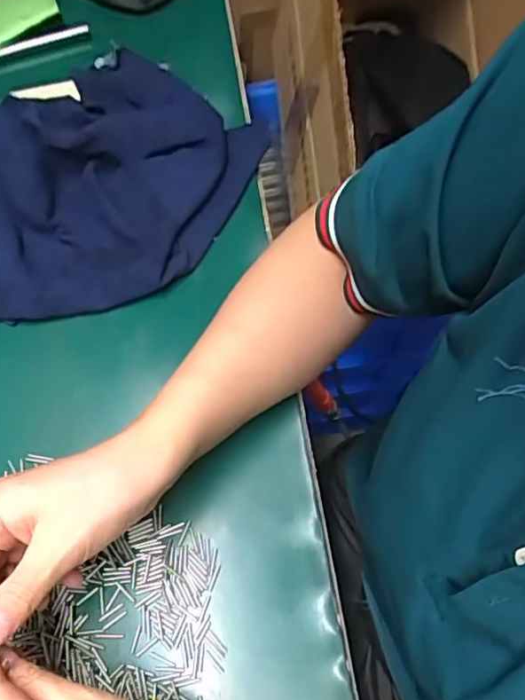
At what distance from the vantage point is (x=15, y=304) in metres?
0.390

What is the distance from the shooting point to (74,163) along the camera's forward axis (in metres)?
0.433

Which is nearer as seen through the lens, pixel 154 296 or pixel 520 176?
pixel 520 176

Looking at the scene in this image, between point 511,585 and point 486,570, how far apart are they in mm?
25

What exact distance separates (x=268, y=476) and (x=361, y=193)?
0.549 feet

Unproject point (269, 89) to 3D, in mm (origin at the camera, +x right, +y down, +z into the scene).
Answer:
(2, -304, 829)

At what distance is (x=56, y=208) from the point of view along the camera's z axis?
0.425 meters

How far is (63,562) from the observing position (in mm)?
243

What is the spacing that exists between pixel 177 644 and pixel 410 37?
2.348 ft

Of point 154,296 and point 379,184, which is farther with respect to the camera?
point 154,296

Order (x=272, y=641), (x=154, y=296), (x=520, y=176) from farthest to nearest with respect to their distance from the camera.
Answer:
(x=154, y=296) > (x=272, y=641) > (x=520, y=176)

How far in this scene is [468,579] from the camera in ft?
0.812

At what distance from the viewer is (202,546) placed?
1.058 feet

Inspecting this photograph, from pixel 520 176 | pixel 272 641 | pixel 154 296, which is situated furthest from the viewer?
pixel 154 296

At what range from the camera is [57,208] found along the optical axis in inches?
16.74

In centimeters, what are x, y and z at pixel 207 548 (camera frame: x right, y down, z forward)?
(-3.5, 12.7, 32.2)

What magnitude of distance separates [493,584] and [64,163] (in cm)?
39.0

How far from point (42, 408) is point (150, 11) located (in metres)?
0.339

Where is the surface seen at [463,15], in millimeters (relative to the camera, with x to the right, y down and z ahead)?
(206, -323, 725)

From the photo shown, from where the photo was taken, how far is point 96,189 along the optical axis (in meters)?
0.429

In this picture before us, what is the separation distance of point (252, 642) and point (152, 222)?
0.296 m

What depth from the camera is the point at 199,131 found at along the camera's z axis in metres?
0.444
